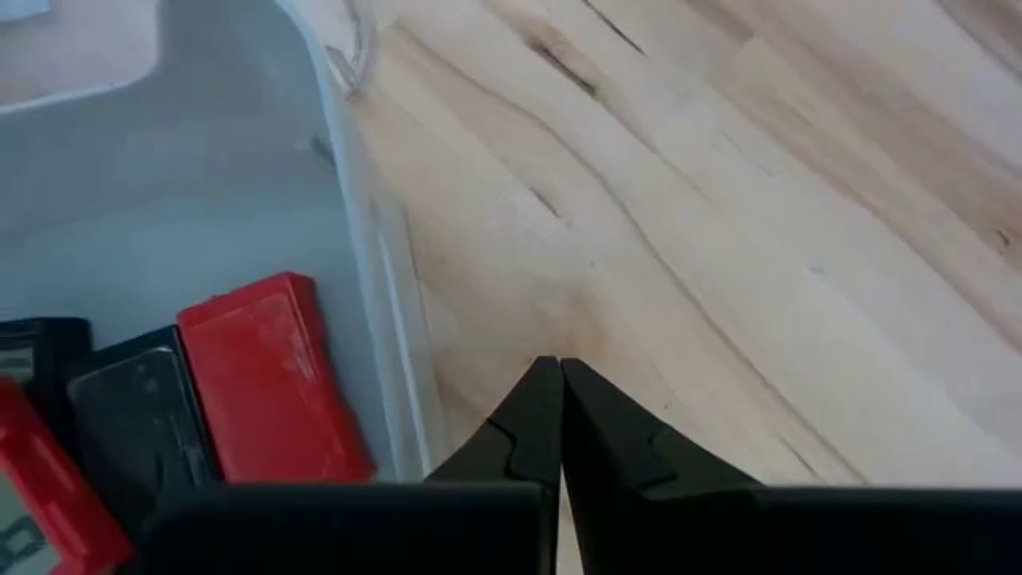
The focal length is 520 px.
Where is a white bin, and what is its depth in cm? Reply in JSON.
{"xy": [189, 184], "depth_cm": 16.3}
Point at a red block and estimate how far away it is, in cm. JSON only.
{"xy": [278, 414], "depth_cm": 14.1}
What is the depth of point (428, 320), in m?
0.162
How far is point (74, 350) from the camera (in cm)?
15.6
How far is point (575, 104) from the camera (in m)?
0.168
